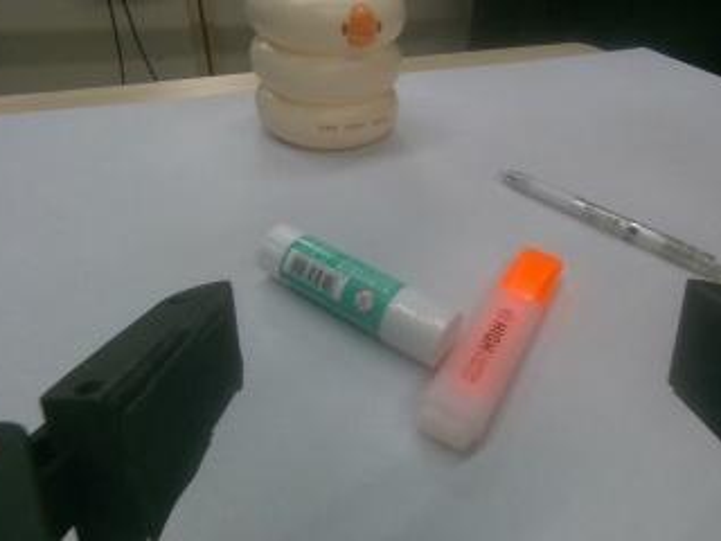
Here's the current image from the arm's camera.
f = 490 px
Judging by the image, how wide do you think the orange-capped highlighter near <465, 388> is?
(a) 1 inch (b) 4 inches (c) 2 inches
(a)
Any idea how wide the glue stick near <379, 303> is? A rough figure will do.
1 inch.
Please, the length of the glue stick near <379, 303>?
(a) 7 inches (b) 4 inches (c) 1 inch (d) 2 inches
(b)
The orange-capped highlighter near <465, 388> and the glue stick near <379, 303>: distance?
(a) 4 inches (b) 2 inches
(b)
